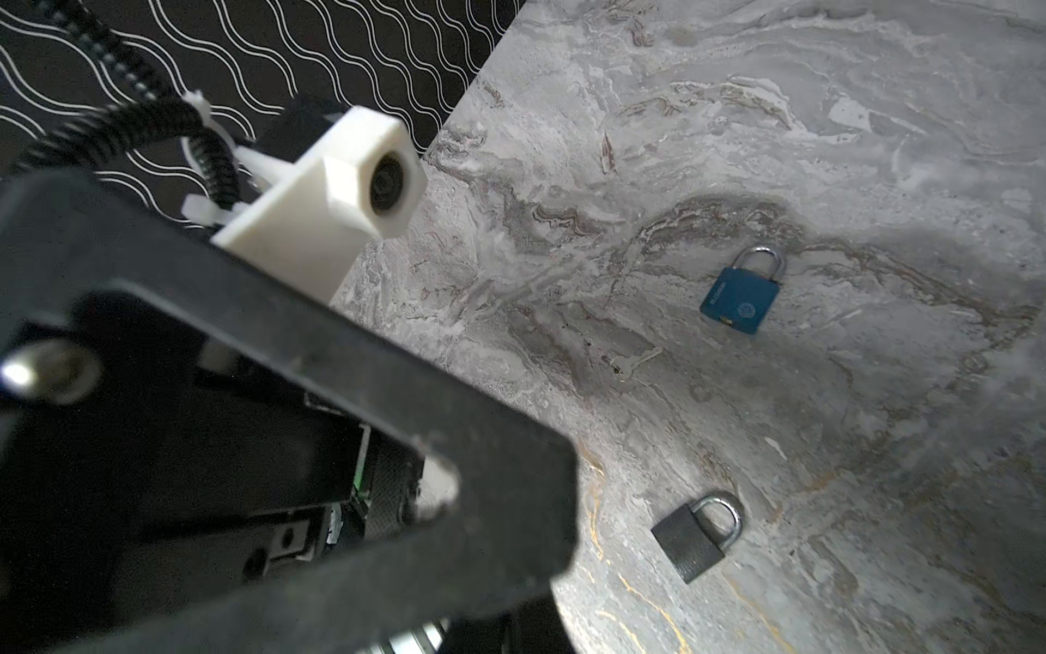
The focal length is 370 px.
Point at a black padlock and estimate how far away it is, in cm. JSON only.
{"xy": [695, 552], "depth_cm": 22.0}
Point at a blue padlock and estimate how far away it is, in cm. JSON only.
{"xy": [742, 294], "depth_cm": 25.6}
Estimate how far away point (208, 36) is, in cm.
39.5
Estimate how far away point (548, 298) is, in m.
0.349
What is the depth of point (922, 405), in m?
0.204
